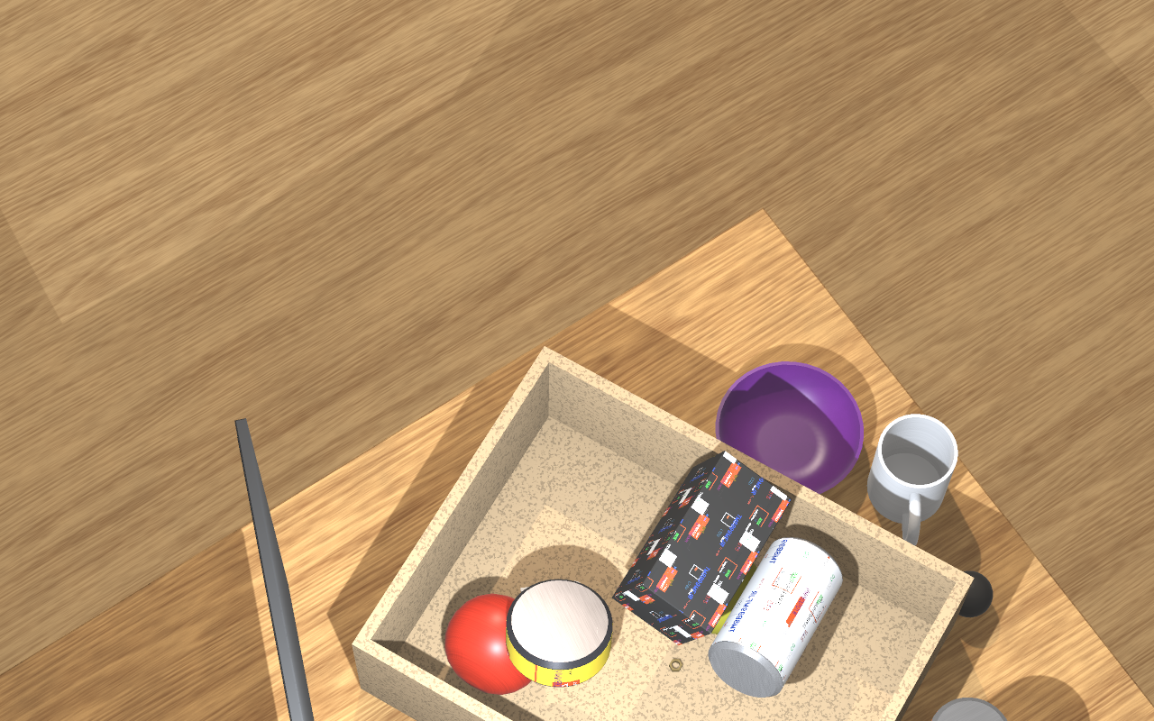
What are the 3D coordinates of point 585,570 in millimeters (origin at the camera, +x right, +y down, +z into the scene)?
(7, 177, 2367)

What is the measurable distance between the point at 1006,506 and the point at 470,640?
1.256 meters

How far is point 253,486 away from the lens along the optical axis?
187.3 centimetres

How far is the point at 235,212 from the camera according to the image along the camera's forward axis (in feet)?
11.507

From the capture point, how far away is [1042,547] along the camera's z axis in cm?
334.1

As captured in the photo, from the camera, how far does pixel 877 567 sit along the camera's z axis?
2.307 m

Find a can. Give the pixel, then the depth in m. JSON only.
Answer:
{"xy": [559, 633], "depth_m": 2.219}

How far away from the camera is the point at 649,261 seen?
137.26 inches

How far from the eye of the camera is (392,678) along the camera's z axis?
7.344 feet

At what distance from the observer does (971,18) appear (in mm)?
3632

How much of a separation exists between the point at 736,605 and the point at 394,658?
10.94 inches

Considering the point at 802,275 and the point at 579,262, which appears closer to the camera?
the point at 802,275

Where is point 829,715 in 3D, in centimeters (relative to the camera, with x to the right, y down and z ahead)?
(20.9, 29.4, 231.9)

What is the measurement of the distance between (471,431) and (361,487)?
0.106 meters

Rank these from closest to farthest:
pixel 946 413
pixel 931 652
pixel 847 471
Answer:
1. pixel 931 652
2. pixel 847 471
3. pixel 946 413

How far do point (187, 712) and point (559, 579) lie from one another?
0.328 m

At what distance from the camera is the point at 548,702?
2.320 m

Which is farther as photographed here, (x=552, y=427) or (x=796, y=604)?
(x=552, y=427)
